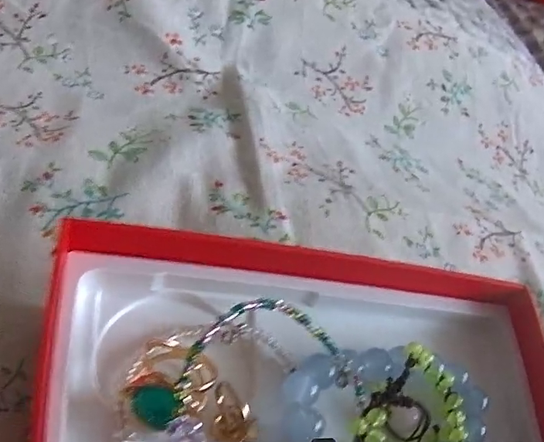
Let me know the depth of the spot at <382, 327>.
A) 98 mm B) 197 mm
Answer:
B
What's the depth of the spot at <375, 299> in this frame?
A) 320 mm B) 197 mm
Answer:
B
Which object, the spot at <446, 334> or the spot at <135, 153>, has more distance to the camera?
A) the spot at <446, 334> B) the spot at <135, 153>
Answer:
B
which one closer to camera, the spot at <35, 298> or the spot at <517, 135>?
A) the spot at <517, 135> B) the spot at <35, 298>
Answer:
B
